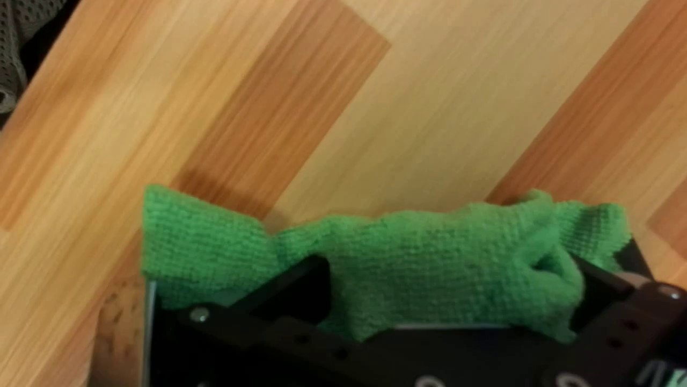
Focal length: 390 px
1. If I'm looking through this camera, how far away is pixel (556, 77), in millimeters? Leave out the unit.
130
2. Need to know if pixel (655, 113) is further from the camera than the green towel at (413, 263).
Yes
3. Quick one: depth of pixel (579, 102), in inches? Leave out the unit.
5.2
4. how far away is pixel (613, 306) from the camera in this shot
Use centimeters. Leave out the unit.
9.3
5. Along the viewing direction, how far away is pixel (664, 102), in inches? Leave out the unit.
5.3
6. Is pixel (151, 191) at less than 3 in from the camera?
No
